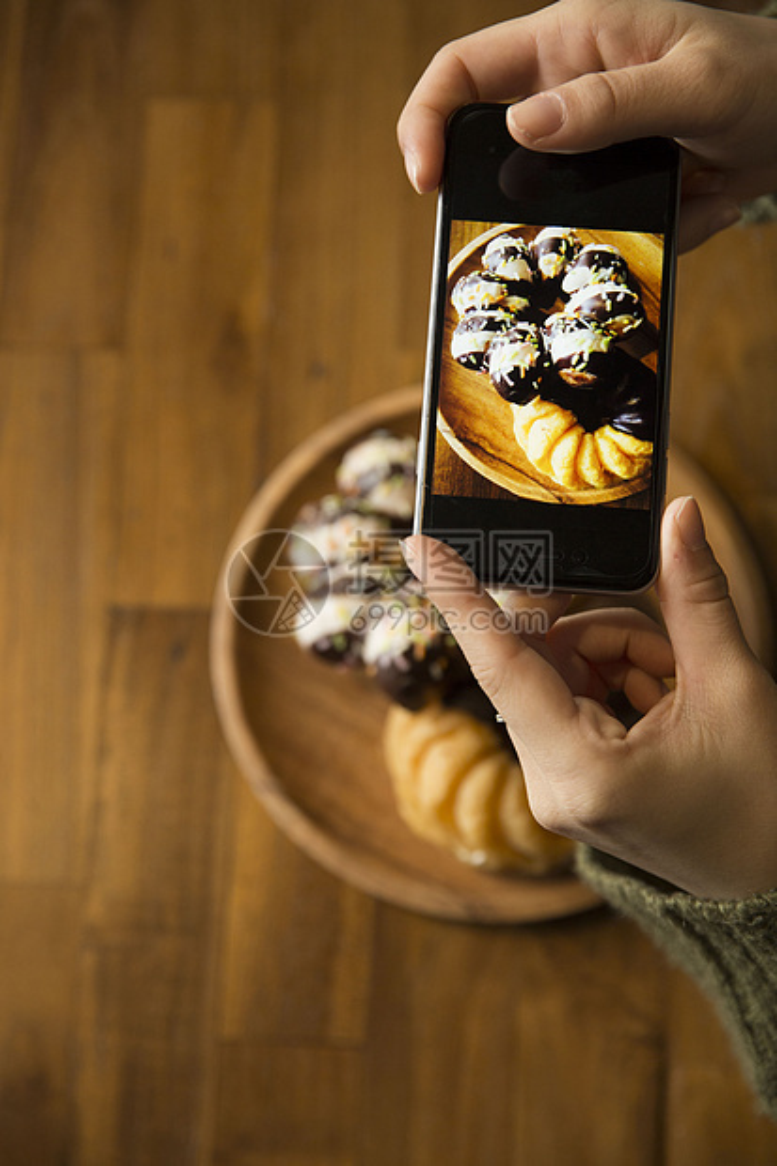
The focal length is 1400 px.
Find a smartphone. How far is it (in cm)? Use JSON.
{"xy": [550, 360], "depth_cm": 34.9}
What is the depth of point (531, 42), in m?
0.374
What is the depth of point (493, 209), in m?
0.357
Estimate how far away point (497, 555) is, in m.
0.341
